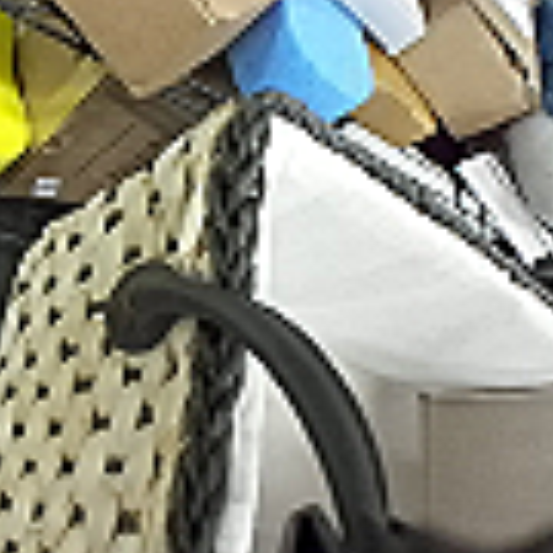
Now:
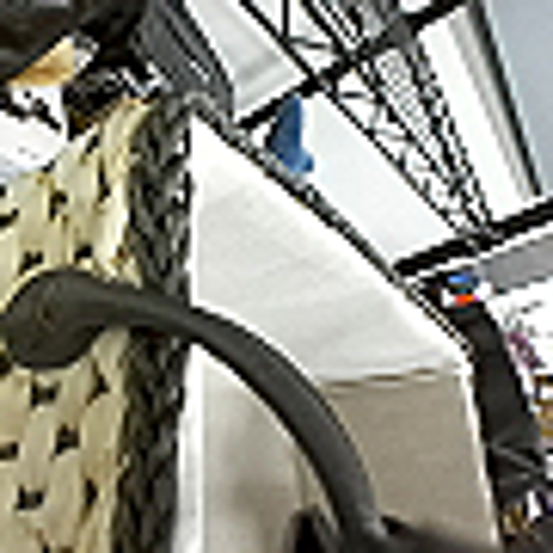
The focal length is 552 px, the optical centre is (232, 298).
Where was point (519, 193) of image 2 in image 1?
out of view
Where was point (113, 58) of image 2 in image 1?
out of view
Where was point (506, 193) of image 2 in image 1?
out of view
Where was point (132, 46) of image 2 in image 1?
out of view
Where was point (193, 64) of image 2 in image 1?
out of view
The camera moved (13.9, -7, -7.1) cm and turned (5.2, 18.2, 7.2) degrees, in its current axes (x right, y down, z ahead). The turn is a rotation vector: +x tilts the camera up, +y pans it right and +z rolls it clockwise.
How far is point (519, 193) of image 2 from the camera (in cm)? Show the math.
Match in image 1: out of view, so can't triangulate
Depth by eye ≈ 130.3 cm
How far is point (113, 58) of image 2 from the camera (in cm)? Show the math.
Match in image 1: out of view, so can't triangulate
Depth by eye ≈ 68.1 cm
